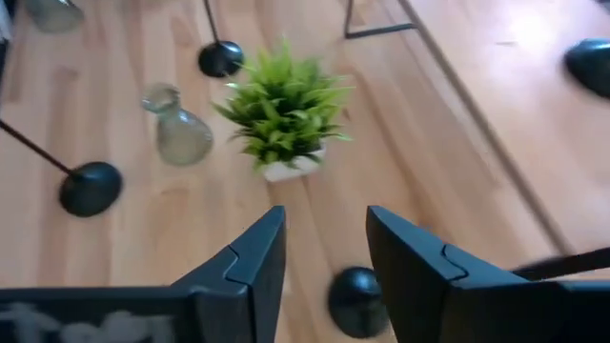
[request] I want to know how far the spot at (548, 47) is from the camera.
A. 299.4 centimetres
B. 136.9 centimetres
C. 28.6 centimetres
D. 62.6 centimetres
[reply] C. 28.6 centimetres
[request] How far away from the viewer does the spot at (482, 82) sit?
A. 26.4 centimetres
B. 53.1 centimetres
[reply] A. 26.4 centimetres
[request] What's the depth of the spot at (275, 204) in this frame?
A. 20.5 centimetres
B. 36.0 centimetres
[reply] B. 36.0 centimetres
